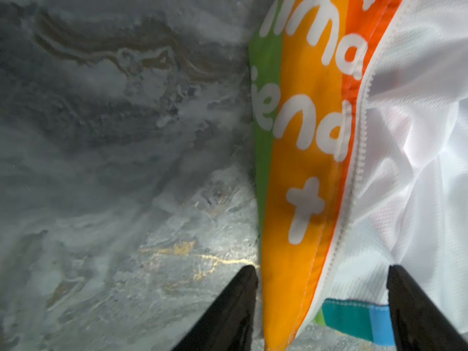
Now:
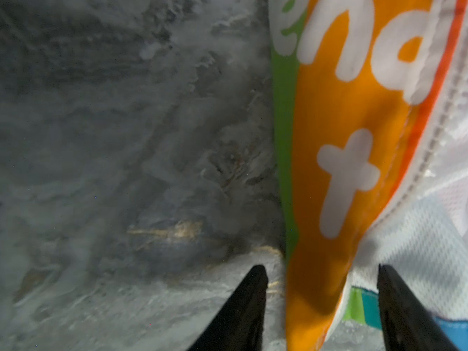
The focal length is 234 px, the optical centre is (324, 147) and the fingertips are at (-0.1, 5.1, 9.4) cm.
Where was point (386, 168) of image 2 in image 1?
[329, 199]
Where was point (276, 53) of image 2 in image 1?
[258, 126]
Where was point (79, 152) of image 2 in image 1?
[107, 192]
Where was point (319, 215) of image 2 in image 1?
[288, 233]
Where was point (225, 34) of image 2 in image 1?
[216, 108]
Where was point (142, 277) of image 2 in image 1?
[146, 286]
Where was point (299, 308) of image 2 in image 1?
[273, 308]
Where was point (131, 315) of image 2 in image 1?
[135, 317]
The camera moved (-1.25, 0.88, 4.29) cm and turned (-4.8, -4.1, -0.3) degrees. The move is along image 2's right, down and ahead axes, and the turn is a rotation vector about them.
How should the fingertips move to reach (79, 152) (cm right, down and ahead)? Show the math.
In image 1: (107, 192)
Lens distortion: small
With the camera's turn undone = (107, 192) rotated by (4.8, 4.1, 0.3) degrees = (138, 169)
Shift in x = 138 - 79 = 59 px
Pixels from centre = 138 - 324 = -186 px
Depth = (focal length · move right - pixels from centre · move ahead) / shift = (234 · (-1.25) - (-186) · 4.29) / 59 = (-292.5 - (-797.94)) / 59 = 505.44 / 59 = 8.6 cm
Right of the camera = (x - centre x) · depth / focal length = (79 - 324) · 8.6 / 234 = -9.0 cm
Down from the camera = (y - centre y) · depth / focal length = (152 - 147) · 8.6 / 234 = 0.2 cm
Offset = (right, down, depth) - fingertips = (-9.0, 0.2, 8.6) - (-0.1, 5.1, 9.4) = (-8.9, -4.9, -0.8) cm
Would closing now pinch that exact spot? no
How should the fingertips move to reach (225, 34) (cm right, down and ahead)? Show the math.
In image 1: (216, 108)
Lens distortion: small
With the camera's turn undone = (216, 108) rotated by (4.8, 4.1, 0.3) degrees = (234, 88)
Shift in y = 88 - 34 = 54 px
Pixels from centre = 88 - 147 = -59 px
Depth = (focal length · move down - pixels from centre · move ahead) / shift = (234 · 0.88 - (-59) · 4.29) / 54 = (205.92 - (-253.11)) / 54 = 459.03 / 54 = 8.5 cm
Right of the camera ≈ -3.6 cm
Down from the camera ≈ -3.8 cm
Offset = (right, down, depth) - fingertips = (-3.6, -3.8, 8.5) - (-0.1, 5.1, 9.4) = (-3.5, -8.9, -0.9) cm
Would closing now pinch that exact spot? no
